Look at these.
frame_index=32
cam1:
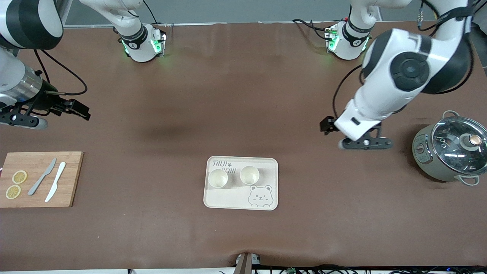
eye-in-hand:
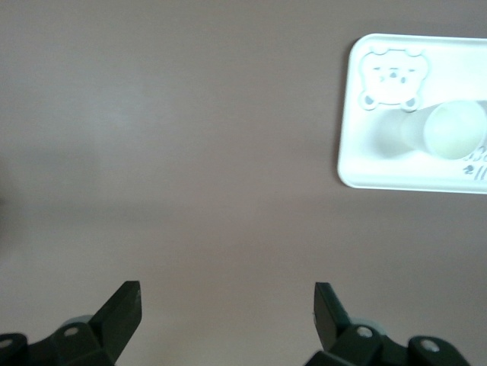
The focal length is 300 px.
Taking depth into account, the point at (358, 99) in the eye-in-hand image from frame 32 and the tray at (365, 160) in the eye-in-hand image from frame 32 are 9 cm apart.
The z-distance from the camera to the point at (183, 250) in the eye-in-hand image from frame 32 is 49 cm.
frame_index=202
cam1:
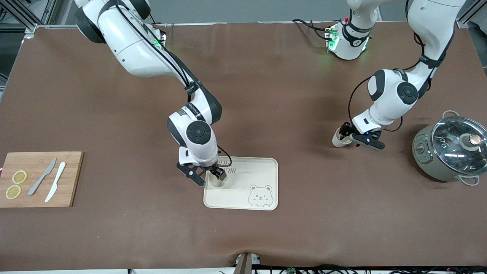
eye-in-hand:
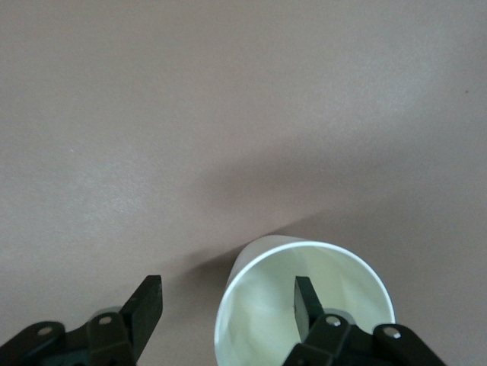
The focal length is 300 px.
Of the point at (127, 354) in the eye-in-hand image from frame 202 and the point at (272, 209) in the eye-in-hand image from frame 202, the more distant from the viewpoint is the point at (272, 209) in the eye-in-hand image from frame 202.
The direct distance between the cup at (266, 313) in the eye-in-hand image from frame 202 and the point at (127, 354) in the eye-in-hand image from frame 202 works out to 13 cm.
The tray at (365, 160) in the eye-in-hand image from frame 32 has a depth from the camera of 45 cm.
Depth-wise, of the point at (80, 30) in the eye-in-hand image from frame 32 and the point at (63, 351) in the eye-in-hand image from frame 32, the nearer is the point at (63, 351) in the eye-in-hand image from frame 32.
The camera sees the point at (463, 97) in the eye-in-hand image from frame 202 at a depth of 22 cm.
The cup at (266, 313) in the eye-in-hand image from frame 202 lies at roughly 20 cm from the camera.
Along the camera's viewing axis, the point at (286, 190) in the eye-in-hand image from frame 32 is 47 cm out.
